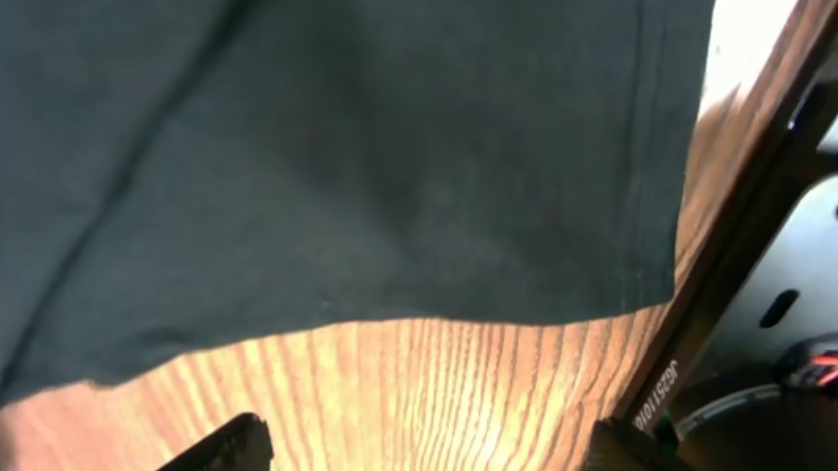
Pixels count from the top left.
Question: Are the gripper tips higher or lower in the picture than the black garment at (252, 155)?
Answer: lower

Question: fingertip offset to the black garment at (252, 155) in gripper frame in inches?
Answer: 2.0 left, then 1.4 up, then 2.9 forward

